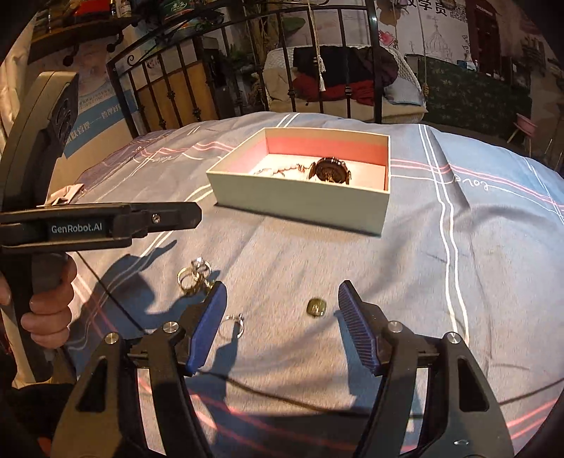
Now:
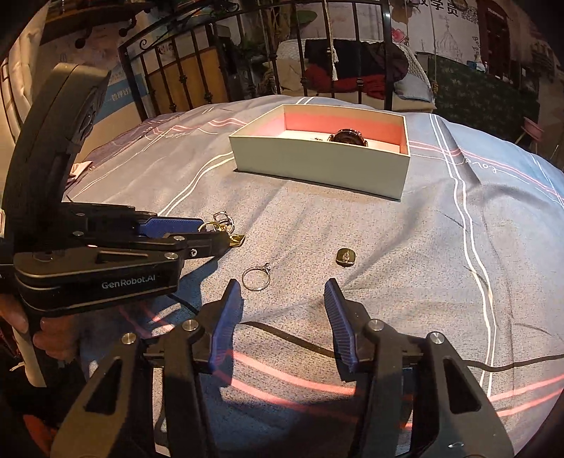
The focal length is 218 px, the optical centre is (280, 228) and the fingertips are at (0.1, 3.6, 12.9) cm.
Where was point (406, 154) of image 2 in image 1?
[386, 189]
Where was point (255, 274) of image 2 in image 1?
[229, 323]
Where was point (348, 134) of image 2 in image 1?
[330, 163]
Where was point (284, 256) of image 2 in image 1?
[257, 305]
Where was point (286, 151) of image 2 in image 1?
[264, 189]
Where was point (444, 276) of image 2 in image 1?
[418, 323]
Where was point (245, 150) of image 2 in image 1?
[223, 187]
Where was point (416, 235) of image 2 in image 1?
[392, 281]
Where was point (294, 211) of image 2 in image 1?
[269, 254]
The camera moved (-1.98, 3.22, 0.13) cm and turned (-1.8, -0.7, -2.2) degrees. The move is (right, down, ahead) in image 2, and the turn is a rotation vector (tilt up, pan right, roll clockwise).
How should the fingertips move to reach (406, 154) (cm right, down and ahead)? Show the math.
Match in image 1: (386, 189)
Lens distortion: too large to triangulate
Estimated depth ≈ 17.1 cm
Right of the camera ≈ 11.8 cm
Down from the camera ≈ -6.9 cm
From the fingertips = (right, down, depth) − fingertips = (11.8, -6.9, 17.1) − (0.1, 3.6, 12.9) = (11.7, -10.5, 4.2) cm
If I closed now, would that point be between the fingertips? no
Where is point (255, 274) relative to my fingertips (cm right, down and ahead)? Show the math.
Match in image 1: (229, 323)
Lens distortion: too large to triangulate
Estimated depth ≈ 14.6 cm
Right of the camera ≈ -1.8 cm
Down from the camera ≈ 3.2 cm
From the fingertips = (right, down, depth) − fingertips = (-1.8, 3.2, 14.6) − (0.1, 3.6, 12.9) = (-1.9, -0.4, 1.7) cm
If I closed now, would that point be between the fingertips? no
